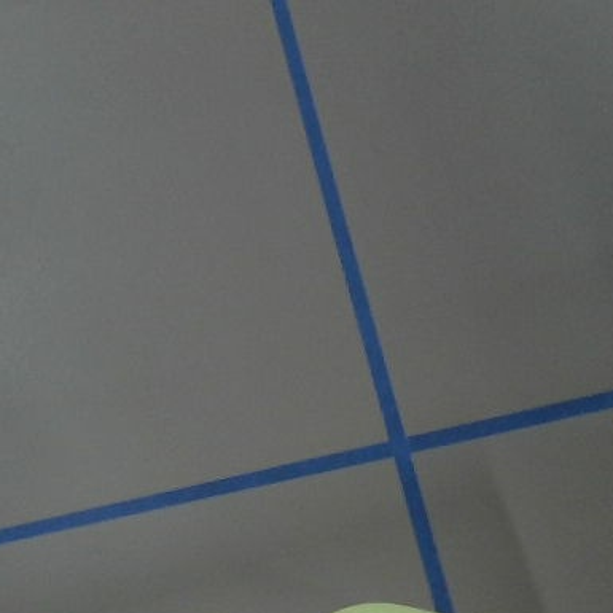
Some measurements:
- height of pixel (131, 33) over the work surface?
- About 0.0 in
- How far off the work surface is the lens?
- About 17.8 in
